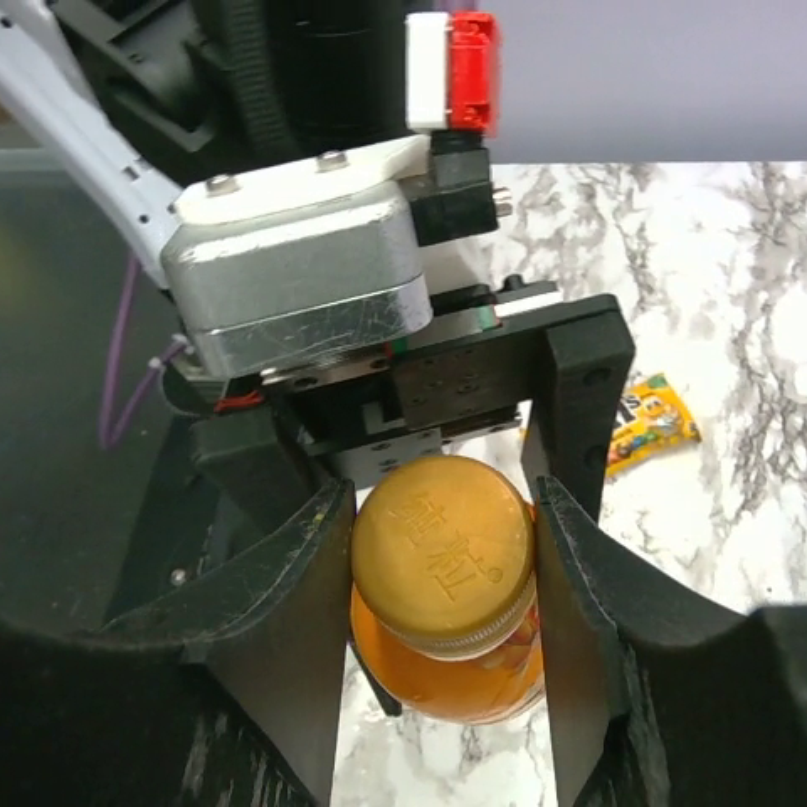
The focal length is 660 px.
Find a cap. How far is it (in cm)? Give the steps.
Pixel: (441, 550)
Endpoints: (439, 456), (445, 659)
Span in pixels = √((445 - 439)² + (659 - 456)²) = 203 px
Real span ≈ 4.1 cm
Distance from the camera = focal length × real span / span in pixels = 660 × 4.1 / 203 = 13.3 cm
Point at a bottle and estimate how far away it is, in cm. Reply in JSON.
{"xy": [444, 621], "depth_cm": 12.5}
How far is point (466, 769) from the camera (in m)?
0.407
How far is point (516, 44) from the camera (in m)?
0.599
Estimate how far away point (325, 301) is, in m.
0.110
